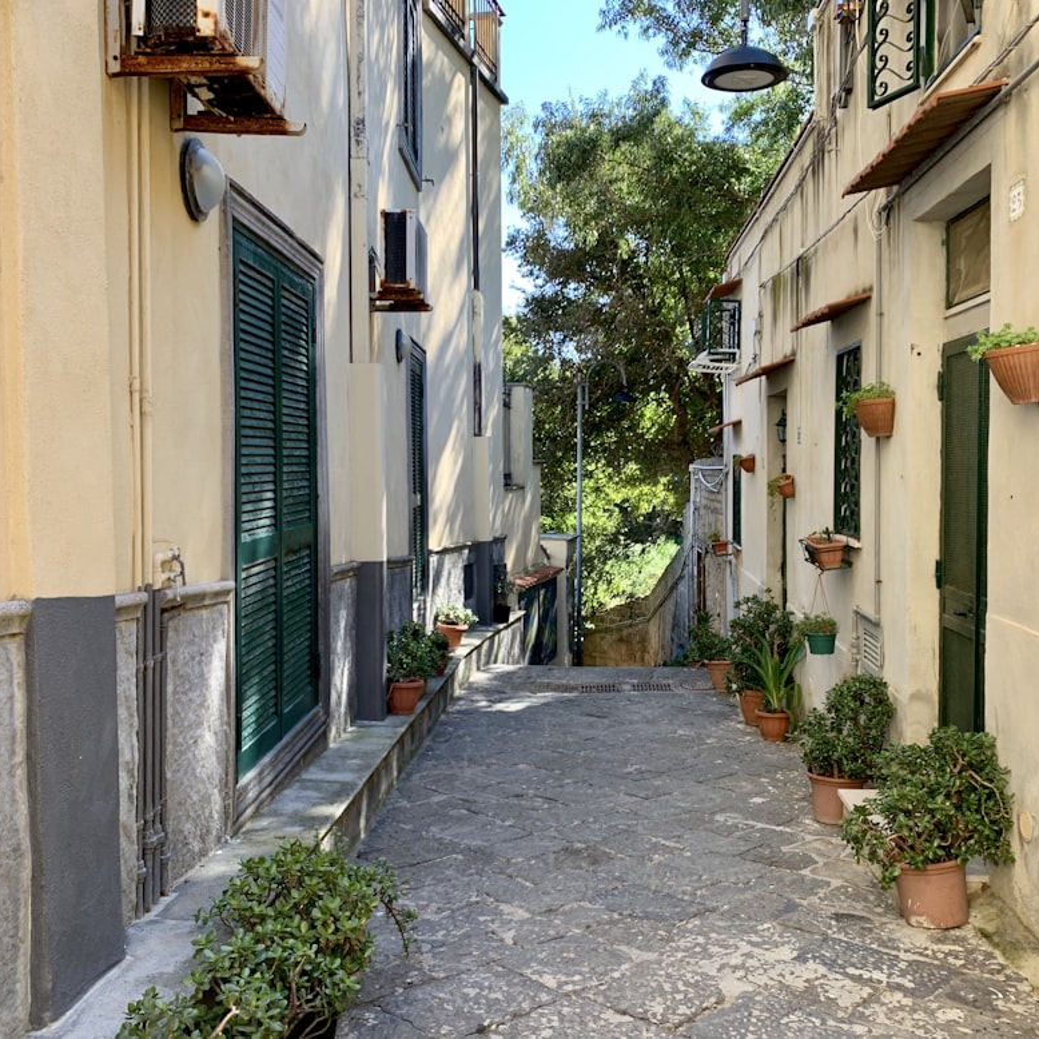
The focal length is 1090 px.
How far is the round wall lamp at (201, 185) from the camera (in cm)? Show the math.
Opposite edges: (196, 137), (201, 222)
True size ≈ 30.7 cm
Apparent size = √((201 − 196)² + (222 − 137)²) = 85 px
Depth = focal length × true size ÷ apparent size = 1090 × 30.7 ÷ 85 = 393.7 cm
